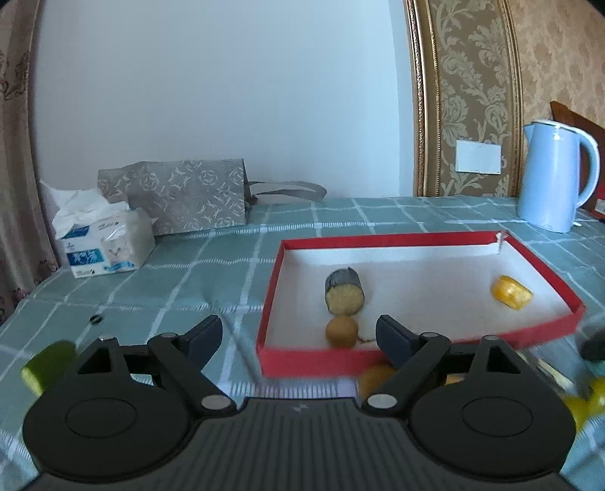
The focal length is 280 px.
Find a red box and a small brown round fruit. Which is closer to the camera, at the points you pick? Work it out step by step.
Red box: pixel (501, 251), depth ≈ 33.4 cm
Small brown round fruit: pixel (341, 329), depth ≈ 21.3 cm
Depths: 21.3 < 33.4
Answer: small brown round fruit
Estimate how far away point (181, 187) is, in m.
0.458
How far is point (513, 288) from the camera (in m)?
0.230
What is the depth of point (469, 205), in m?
0.566
